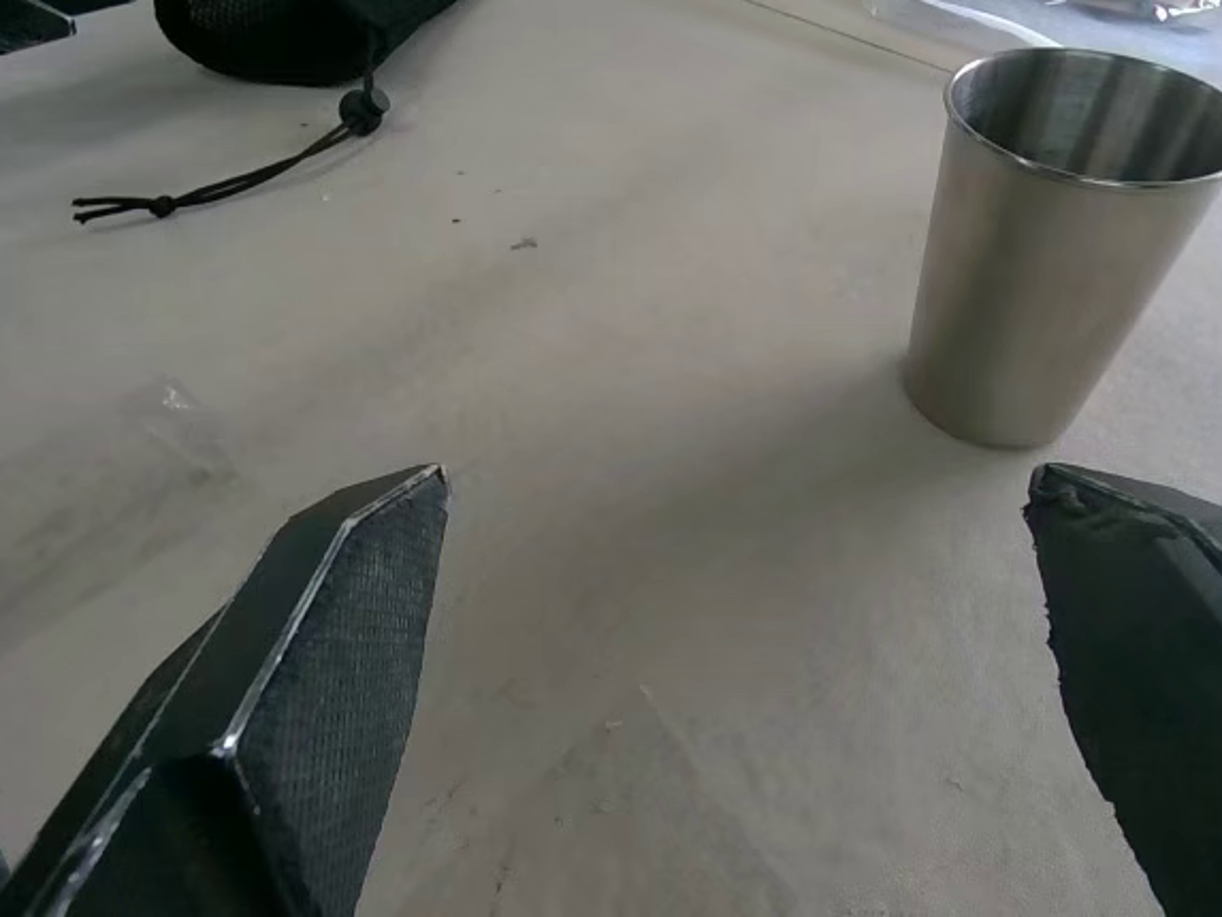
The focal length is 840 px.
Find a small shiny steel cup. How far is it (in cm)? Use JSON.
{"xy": [1056, 233], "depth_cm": 16.3}
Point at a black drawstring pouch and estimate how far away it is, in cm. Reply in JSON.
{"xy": [312, 15], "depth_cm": 33.5}
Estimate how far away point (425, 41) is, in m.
0.366
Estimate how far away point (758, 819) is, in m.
0.144
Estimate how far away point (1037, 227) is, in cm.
16.4
